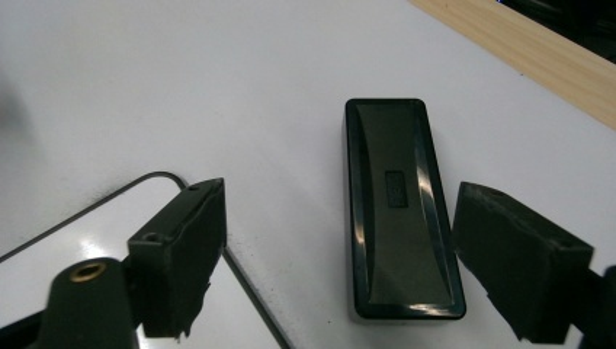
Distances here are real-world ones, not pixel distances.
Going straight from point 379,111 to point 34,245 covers 0.217 meters.
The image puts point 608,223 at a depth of 0.180 meters.
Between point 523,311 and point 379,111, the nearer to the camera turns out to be point 523,311.
